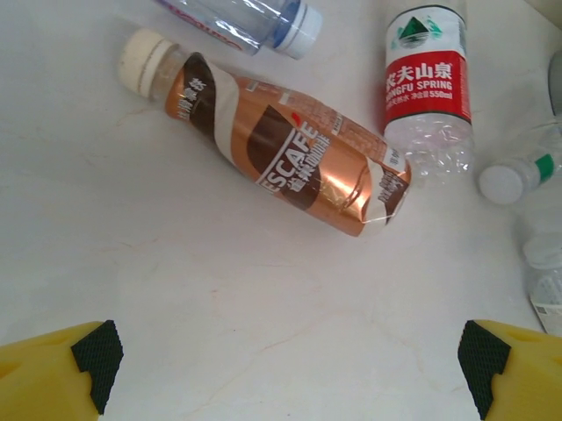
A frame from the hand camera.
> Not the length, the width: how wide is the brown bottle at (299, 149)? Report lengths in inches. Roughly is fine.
2 inches
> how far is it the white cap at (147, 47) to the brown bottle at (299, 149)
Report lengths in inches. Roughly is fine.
4 inches
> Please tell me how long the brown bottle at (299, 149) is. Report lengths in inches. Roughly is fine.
6 inches
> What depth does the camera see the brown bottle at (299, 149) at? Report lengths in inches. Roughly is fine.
7 inches
